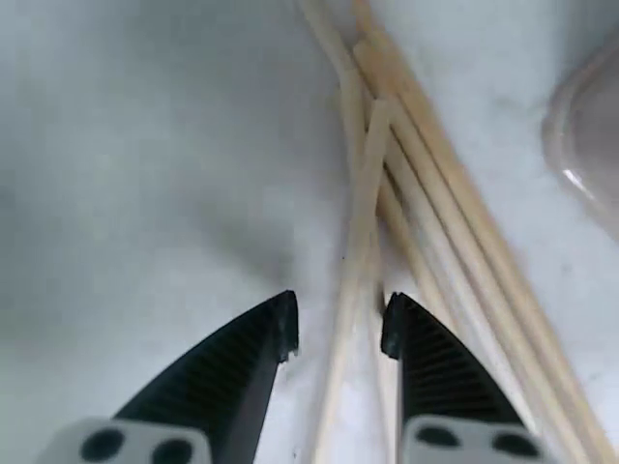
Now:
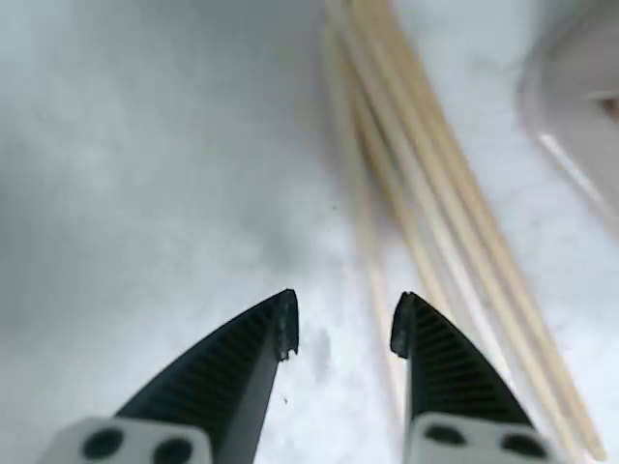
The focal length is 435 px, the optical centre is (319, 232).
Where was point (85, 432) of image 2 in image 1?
on the gripper
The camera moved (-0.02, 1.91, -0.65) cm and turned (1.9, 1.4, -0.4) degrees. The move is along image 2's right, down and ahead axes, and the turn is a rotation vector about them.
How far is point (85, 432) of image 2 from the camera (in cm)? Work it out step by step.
Match in image 1: it moves with the camera, so can't triangulate
Depth by eye: about 7.5 cm
